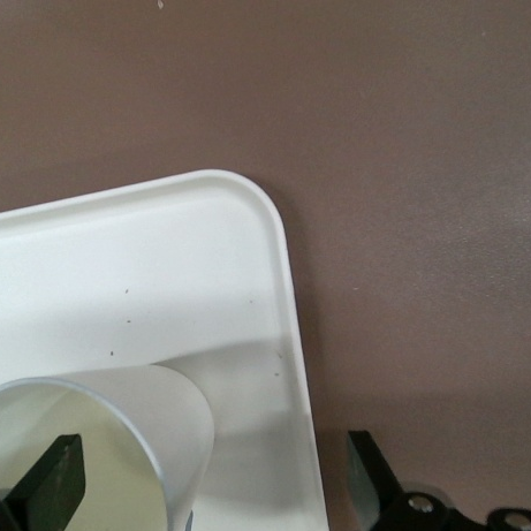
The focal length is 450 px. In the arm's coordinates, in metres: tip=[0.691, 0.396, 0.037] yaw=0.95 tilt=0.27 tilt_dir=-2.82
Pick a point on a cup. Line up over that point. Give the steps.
Cup: at (143, 420)
Where the gripper would land: (215, 440)
Error right in the image ≈ -0.012 m
Error up in the image ≈ 0.016 m
Image right, in the arm's axes = (cos(yaw), sin(yaw)) = (cos(0.95), sin(0.95)) = (0.582, 0.813)
Image up, in the arm's axes = (-sin(yaw), cos(yaw)) = (-0.813, 0.582)
Move = error right · image right + error up · image up = -0.012 · (0.582, 0.813) + 0.016 · (-0.813, 0.582) = (-0.020, 0.000) m
New position = tip + move = (0.691, 0.396) + (-0.020, 0.000) = (0.671, 0.396) m
Distance to move = √((-0.020)² + 0.000²) = 0.02000 m
Lined up before moving (within 0.02 m)? 0.02000 ≥ 0.02, so no
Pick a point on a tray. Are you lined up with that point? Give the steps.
Tray: at (166, 271)
Where the gripper would land: (215, 440)
Error right in the image ≈ -0.032 m
Error up in the image ≈ 0.065 m
Image right, in the arm's axes = (cos(yaw), sin(yaw)) = (cos(0.95), sin(0.95)) = (0.582, 0.813)
Image up, in the arm's axes = (-sin(yaw), cos(yaw)) = (-0.813, 0.582)
Move = error right · image right + error up · image up = -0.032 · (0.582, 0.813) + 0.065 · (-0.813, 0.582) = (-0.071, 0.012) m
New position = tip + move = (0.691, 0.396) + (-0.071, 0.012) = (0.620, 0.408) m
Distance to move = √((-0.071)² + 0.012²) = 0.072 m
Lined up (within 0.02 m)? 0.072 ≥ 0.02, so no
